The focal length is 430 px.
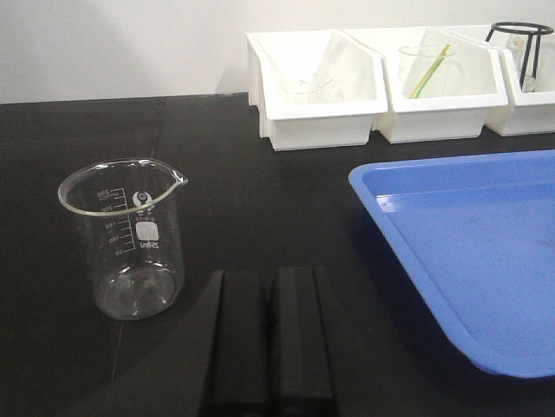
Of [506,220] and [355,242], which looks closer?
[355,242]

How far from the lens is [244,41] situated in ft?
2.45

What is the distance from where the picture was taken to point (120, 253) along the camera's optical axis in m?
0.28

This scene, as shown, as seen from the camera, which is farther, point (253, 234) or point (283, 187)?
point (283, 187)

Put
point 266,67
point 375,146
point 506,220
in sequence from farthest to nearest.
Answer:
point 375,146 > point 266,67 > point 506,220

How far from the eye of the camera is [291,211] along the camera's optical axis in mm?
440

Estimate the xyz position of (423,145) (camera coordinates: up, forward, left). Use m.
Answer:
(0.064, 0.580, -0.208)

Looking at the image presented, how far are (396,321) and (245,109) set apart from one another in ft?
1.57

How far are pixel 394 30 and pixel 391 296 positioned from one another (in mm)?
528

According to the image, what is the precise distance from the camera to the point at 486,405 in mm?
259

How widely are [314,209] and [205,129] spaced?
10.29 inches

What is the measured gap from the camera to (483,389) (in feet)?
0.88

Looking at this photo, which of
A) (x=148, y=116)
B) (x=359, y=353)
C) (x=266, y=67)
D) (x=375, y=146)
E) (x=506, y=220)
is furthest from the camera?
(x=148, y=116)

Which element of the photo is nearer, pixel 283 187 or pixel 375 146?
pixel 283 187

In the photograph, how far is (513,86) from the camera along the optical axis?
21.83 inches

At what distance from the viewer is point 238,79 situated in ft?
2.56

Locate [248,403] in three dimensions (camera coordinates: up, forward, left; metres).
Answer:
(-0.034, 0.070, 0.003)

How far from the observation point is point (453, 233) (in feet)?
1.32

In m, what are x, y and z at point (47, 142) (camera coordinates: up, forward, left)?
(0.069, 0.593, 0.307)

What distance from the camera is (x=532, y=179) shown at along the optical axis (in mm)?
478

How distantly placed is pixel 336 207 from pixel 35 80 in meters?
0.58

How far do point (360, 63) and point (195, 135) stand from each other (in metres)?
0.25

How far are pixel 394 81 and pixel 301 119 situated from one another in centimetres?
12.9
